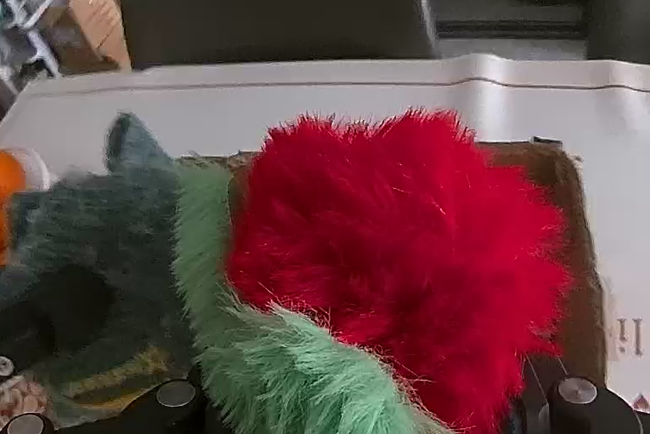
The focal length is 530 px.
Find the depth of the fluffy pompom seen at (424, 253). I'd estimate 7.4 cm.
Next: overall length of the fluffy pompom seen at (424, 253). around 5.8 cm
